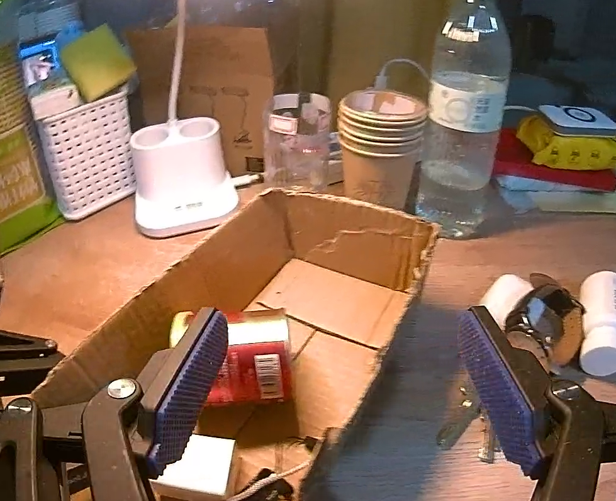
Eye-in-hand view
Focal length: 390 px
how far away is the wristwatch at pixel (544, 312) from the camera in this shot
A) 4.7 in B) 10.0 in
B
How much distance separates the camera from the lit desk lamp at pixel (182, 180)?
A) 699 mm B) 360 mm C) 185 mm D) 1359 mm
B
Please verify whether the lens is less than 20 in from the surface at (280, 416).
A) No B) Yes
B
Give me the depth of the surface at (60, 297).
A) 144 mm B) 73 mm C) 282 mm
C
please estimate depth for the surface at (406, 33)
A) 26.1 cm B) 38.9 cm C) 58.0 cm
B
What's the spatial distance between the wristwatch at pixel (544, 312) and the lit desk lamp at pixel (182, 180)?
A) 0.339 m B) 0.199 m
A
